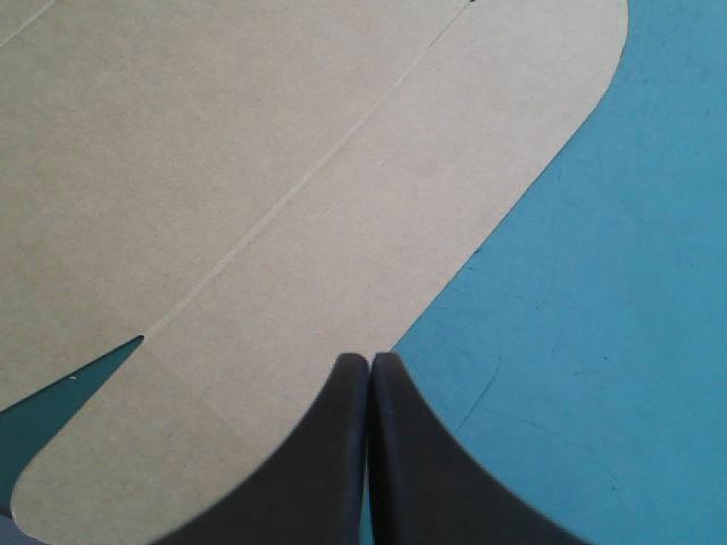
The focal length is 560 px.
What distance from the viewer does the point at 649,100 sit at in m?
0.360

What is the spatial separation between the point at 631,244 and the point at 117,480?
29.8 cm

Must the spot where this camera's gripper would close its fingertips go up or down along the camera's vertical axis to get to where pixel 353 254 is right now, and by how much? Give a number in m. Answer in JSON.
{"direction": "up", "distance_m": 0.027}

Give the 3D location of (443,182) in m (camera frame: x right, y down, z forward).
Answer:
(0.047, -0.037, 0.325)

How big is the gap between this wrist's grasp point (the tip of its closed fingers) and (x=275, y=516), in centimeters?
5.9

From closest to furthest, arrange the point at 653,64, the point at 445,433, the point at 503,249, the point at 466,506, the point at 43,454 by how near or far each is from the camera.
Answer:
the point at 466,506 → the point at 445,433 → the point at 43,454 → the point at 503,249 → the point at 653,64

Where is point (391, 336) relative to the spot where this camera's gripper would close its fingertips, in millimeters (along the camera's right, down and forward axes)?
(14, 16, 173)

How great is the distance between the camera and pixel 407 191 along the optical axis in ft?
1.054

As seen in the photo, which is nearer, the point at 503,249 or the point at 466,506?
the point at 466,506

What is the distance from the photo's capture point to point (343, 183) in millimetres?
318

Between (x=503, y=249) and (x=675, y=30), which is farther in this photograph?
(x=675, y=30)

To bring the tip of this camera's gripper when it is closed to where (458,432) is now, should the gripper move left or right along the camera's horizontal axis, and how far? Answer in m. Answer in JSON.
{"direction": "right", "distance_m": 0.047}

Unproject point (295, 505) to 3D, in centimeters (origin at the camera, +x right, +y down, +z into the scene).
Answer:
(-0.8, 3.1, 6.7)

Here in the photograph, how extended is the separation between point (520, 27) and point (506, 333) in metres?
0.197

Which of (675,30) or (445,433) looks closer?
(445,433)

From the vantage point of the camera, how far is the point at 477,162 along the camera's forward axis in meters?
0.332

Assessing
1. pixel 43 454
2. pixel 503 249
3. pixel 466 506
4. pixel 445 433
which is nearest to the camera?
pixel 466 506

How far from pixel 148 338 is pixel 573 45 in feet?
1.017

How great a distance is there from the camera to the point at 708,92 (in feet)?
1.201

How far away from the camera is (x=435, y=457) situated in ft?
0.262

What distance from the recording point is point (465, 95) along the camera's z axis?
344mm

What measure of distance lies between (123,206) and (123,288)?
1.79 inches

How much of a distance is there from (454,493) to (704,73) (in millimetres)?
395

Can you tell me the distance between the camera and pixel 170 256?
296 millimetres

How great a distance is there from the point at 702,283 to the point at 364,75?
0.231 metres

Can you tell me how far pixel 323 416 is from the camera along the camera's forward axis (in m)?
0.091

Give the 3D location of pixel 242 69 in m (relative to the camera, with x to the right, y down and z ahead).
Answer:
(-0.070, -0.104, 0.332)
